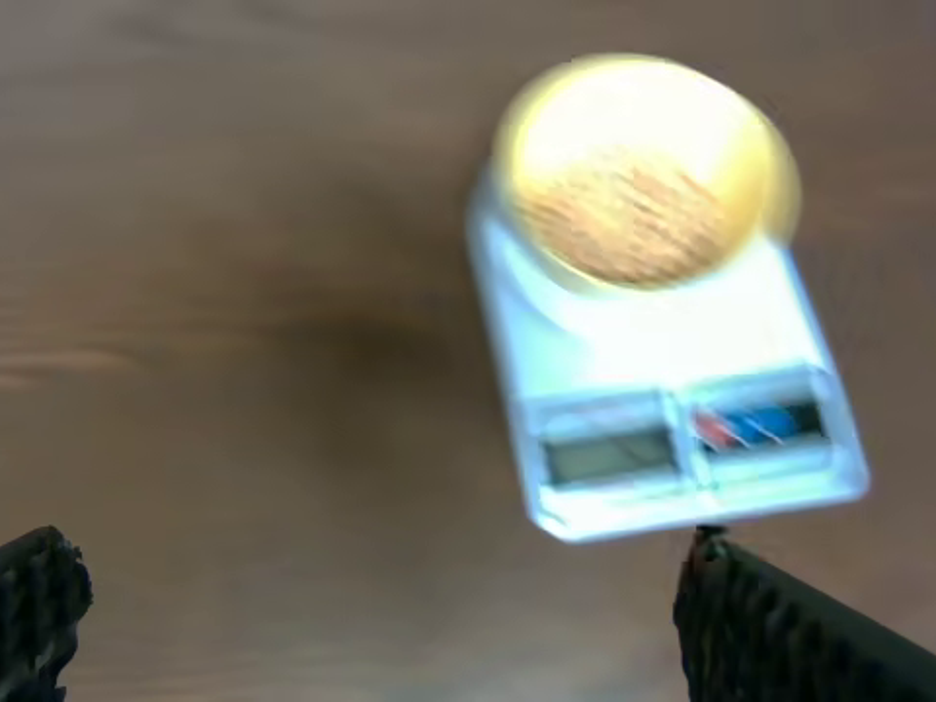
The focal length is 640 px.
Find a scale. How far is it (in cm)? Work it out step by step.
Pixel: (681, 412)
Edge pixels: (499, 375), (809, 307)
Size in the image = √((809 - 499)² + (375 - 307)²) = 317 px
Physical size ≈ 15.8 cm
Distance from the camera = focal length × physical size / size in the image = 640 × 15.8 / 317 = 31.9 cm
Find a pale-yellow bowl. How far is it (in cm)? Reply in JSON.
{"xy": [628, 100], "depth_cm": 30.3}
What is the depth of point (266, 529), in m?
0.313
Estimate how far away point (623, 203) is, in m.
0.308
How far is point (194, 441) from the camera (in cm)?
33.1
